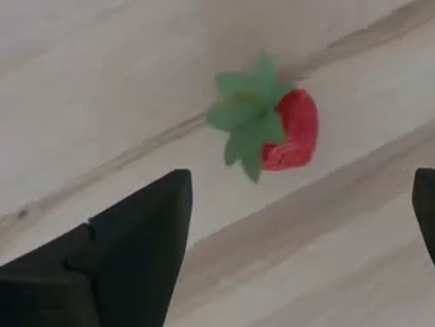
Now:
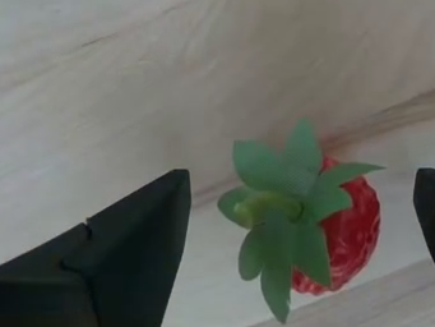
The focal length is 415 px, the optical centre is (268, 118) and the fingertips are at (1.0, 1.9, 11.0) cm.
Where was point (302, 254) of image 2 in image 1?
[267, 134]
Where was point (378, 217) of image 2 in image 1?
[316, 117]
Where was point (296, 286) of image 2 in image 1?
[265, 162]
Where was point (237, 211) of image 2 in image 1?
[221, 122]
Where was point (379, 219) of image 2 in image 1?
[317, 118]
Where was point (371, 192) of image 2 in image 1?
[309, 98]
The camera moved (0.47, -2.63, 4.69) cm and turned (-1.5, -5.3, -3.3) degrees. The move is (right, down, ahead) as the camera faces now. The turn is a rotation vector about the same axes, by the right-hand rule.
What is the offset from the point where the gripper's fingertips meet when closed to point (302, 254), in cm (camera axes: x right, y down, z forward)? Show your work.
Same point in image 1: (267, 134)
Lens distortion: small
With the camera's turn undone = (267, 134) rotated by (1.5, 5.3, 3.3) degrees = (305, 124)
Shift in y = 124 − 254 = -130 px
Pixels from centre = 124 − 118 = 6 px
Depth = (focal length × move down − pixels from centre × move ahead) ÷ shift = (415 × (-2.63) − 6 × 4.69) ÷ (-130) = (-1091.45 − 28.14) ÷ (-130) = -1119.59 ÷ (-130) = 8.6 cm
Right of the camera = (x − centre x) × depth ÷ focal length = (302 − 268) × 8.6 ÷ 415 = 0.7 cm
Down from the camera = (y − centre y) × depth ÷ focal length = (254 − 118) × 8.6 ÷ 415 = 2.8 cm
From the fingertips = (right, down, depth) − fingertips = (0.7, 2.8, 8.6) − (1.0, 1.9, 11.0) = (-0.3, 0.9, -2.4) cm
Would the fingertips close on that exact spot? maybe
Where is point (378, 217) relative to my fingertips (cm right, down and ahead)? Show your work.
Same point in image 1: (316, 117)
Lens distortion: small
With the camera's turn undone = (316, 117) rotated by (1.5, 5.3, 3.3) degrees = (356, 110)
Shift in y = 110 − 217 = -107 px
Pixels from centre = 110 − 118 = -8 px
Depth = (focal length × move down − pixels from centre × move ahead) ÷ shift = (415 × (-2.63) − (-8) × 4.69) ÷ (-107) = (-1091.45 − (-37.52)) ÷ (-107) = -1053.93 ÷ (-107) = 9.8 cm
Right of the camera = (x − centre x) × depth ÷ focal length = (378 − 268) × 9.8 ÷ 415 = 2.6 cm
Down from the camera = (y − centre y) × depth ÷ focal length = (217 − 118) × 9.8 ÷ 415 = 2.3 cm
From the fingertips = (right, down, depth) − fingertips = (2.6, 2.3, 9.8) − (1.0, 1.9, 11.0) = (1.6, 0.4, -1.2) cm
Would the fingertips close on that exact spot? yes
